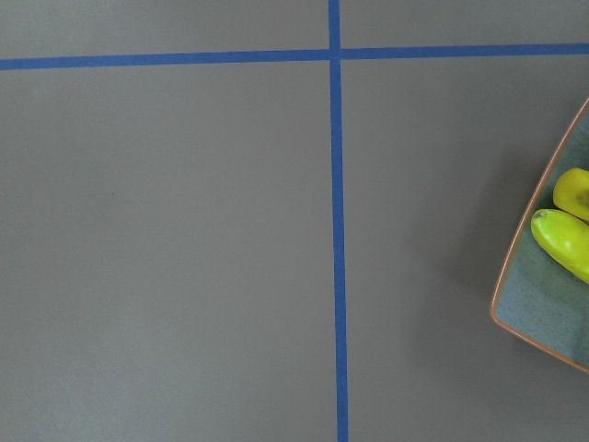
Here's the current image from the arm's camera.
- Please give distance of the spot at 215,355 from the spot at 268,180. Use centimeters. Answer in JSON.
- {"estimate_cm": 17}
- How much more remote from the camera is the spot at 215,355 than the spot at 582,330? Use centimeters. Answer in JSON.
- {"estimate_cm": 6}
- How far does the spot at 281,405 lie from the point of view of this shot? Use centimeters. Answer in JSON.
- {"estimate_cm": 39}
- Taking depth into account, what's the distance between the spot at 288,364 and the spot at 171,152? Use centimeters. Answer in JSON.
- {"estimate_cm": 22}
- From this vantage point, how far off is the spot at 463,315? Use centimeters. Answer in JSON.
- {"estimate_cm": 39}
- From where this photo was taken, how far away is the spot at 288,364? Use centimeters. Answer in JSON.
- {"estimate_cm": 39}
